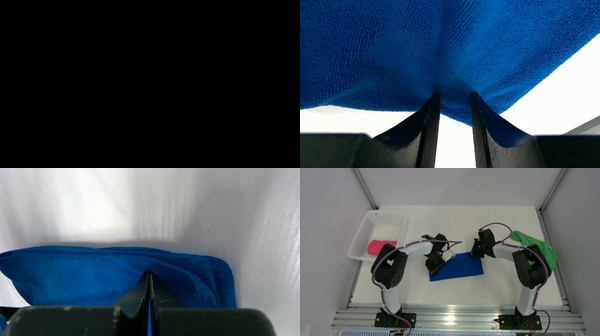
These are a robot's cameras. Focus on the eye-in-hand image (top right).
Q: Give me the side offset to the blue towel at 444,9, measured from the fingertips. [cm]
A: left by 0.4
